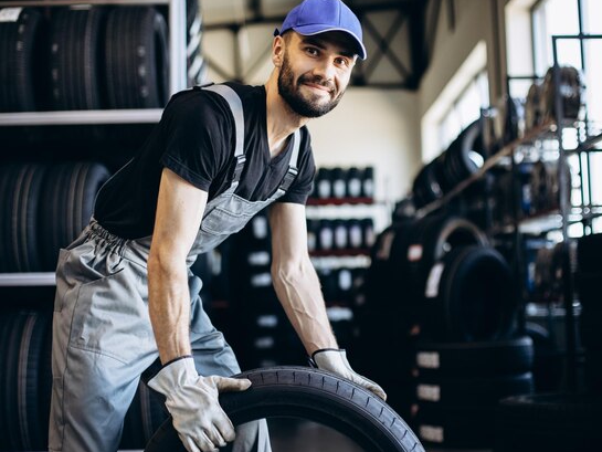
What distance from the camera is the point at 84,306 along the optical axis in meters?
2.12

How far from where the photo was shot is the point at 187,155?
6.15 ft

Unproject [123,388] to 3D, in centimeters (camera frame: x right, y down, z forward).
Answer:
(-46, 42, 211)

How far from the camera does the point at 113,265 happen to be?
84.7 inches

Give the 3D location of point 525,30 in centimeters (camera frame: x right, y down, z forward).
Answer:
(226, -197, 812)

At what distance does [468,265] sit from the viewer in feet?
15.7

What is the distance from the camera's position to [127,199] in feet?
7.04

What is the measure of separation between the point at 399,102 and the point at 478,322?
8.88 m

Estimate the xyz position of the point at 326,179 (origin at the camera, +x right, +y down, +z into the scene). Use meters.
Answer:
(0.33, -0.61, 10.59)

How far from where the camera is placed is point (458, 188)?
7554 mm

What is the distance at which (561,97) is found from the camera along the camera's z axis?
15.4ft

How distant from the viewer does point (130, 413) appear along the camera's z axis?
125 inches

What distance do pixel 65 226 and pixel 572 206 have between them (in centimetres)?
292

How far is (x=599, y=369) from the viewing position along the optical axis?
3.60m

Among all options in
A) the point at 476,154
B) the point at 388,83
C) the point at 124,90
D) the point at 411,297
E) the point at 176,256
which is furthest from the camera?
the point at 388,83

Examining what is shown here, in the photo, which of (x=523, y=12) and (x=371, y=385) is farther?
(x=523, y=12)

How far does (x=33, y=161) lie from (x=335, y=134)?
32.1ft

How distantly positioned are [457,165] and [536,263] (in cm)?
195

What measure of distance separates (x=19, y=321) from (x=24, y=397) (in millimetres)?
328

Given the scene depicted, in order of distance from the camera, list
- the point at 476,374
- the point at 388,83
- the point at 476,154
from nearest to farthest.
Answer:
the point at 476,374 → the point at 476,154 → the point at 388,83

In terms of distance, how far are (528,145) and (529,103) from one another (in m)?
0.40

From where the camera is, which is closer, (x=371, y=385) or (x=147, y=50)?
(x=371, y=385)

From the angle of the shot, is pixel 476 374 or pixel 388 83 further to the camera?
pixel 388 83
